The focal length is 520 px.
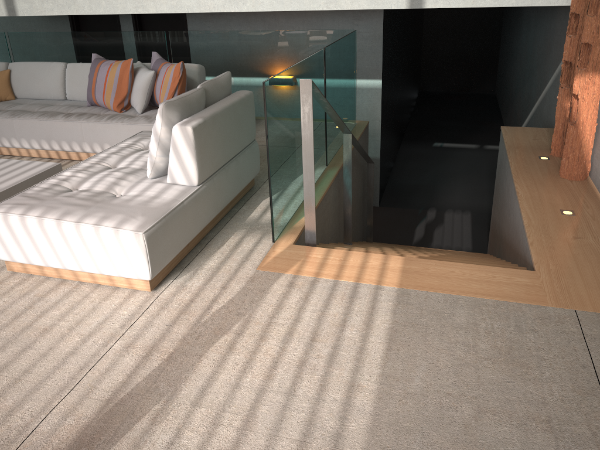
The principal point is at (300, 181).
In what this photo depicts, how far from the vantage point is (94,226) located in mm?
2577

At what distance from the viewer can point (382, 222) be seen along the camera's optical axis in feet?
22.0

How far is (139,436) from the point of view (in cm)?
185

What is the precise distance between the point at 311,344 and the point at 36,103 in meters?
4.36

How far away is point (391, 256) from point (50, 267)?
1881 mm

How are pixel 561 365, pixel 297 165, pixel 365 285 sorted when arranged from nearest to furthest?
pixel 561 365 < pixel 365 285 < pixel 297 165

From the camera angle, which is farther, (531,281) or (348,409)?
(531,281)

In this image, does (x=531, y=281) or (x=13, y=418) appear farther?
(x=531, y=281)

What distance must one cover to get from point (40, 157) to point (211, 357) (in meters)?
3.45

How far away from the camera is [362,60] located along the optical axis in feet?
21.3

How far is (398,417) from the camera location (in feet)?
6.18

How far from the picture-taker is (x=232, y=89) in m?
5.86

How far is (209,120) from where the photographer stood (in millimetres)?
3098

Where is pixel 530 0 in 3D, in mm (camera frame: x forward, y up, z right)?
(4269, 1494, 1901)

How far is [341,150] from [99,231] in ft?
8.62

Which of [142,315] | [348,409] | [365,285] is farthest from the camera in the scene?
[365,285]

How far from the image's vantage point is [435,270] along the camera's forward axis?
2.80m

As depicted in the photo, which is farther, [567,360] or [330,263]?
[330,263]

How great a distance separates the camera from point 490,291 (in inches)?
102

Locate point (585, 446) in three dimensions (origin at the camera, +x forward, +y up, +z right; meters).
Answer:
(1.74, -0.89, 0.96)

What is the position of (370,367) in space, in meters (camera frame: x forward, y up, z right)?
(2.12, -0.76, 0.29)

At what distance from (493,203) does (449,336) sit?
356 cm

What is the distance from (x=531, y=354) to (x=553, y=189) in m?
1.93
